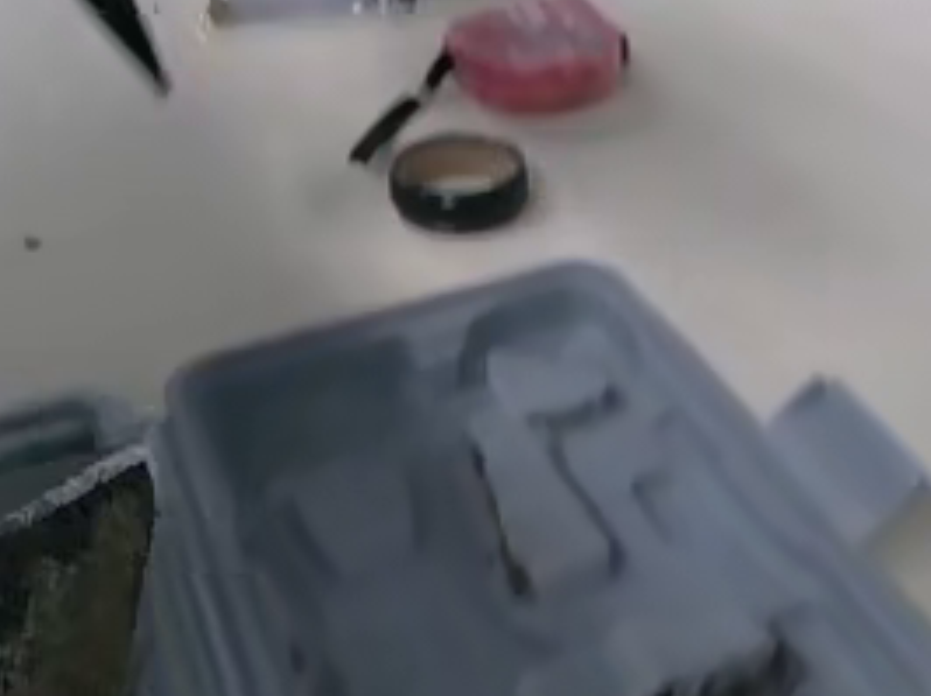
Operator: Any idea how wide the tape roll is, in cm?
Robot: 4.3 cm
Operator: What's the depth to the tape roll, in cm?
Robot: 41.9 cm
